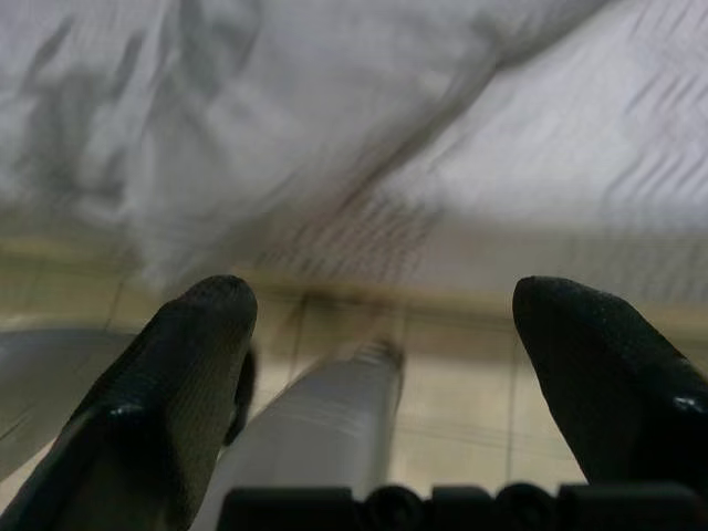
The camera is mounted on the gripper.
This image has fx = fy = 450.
**Farther one, the spot at (502,122) or the spot at (618,260)?
[1] the spot at (618,260) [2] the spot at (502,122)**
[1]

**Estimate depth: the spot at (677,90).
[1] 168 mm [2] 349 mm**
[2]

**Give me the range from the camera to the spot at (568,50).
[1] 363 mm [2] 235 mm**
[1]

**Say how far the spot at (126,55) is from the spot at (568,50).
[1] 378 mm [2] 656 mm**
[1]

**distance from camera to the spot at (461,225)?
[1] 124 mm [2] 186 mm [3] 420 mm [4] 279 mm**
[3]

**So how far away from us is the spot at (440,215) in this picture?
[1] 580 mm [2] 410 mm**
[2]

